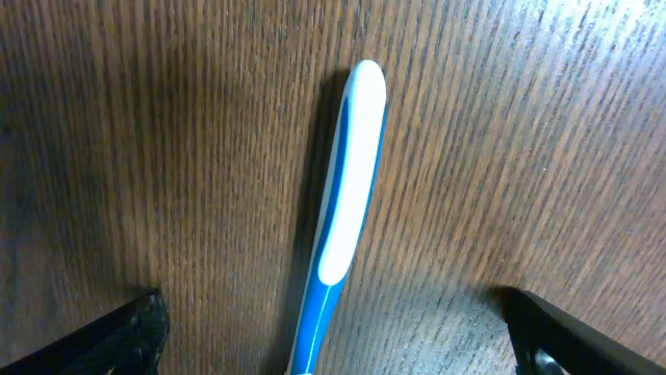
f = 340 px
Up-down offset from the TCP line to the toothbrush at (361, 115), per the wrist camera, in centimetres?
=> up by 5.6 centimeters
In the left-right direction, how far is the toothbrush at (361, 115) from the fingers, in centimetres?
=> right by 0.6 centimeters
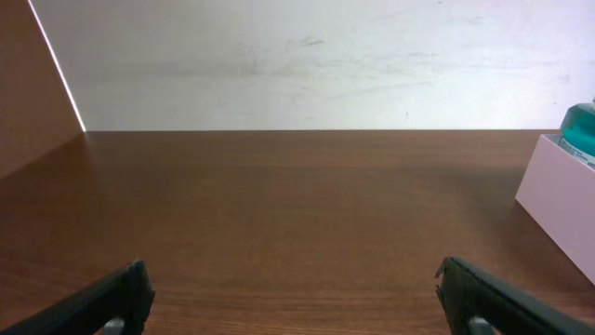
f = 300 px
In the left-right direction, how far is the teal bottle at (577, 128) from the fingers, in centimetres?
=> right by 28.9 centimeters
